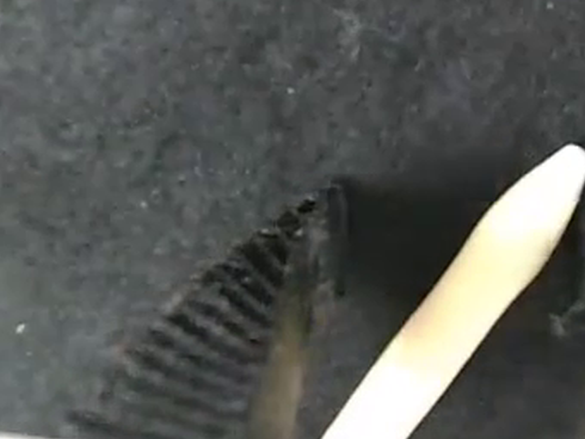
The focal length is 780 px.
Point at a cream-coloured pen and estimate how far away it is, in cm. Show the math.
Position in the image: (510, 243)
Opposite edges: (405, 324), (461, 366)
Apparent size = √((461 - 405)² + (366 - 324)²) = 70 px
Actual size ≈ 1.1 cm
Depth = focal length × actual size / apparent size = 780 × 1.1 / 70 = 12.3 cm
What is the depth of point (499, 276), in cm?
12.1
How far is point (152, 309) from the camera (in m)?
0.13
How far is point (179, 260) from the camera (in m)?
0.13
